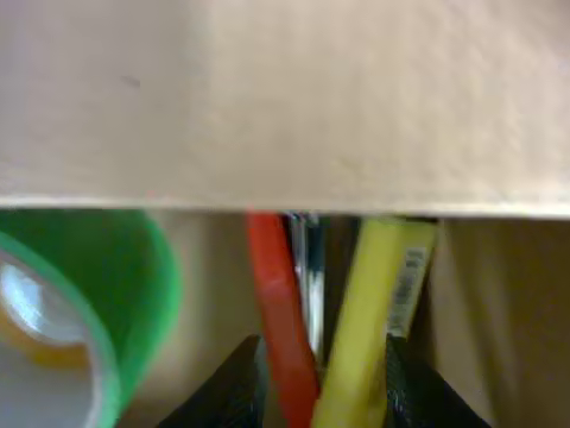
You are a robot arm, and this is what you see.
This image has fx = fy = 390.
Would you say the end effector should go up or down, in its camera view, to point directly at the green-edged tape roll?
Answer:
To point right at the green-edged tape roll, the image-frame shift for the gripper is up.
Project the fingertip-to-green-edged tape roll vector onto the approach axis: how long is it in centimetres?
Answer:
Depth-wise, along the approach, the green-edged tape roll lies in front of the fingers by 2.5 cm.
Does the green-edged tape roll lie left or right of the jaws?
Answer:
For alignment with the green-edged tape roll, the direction of travel is left.
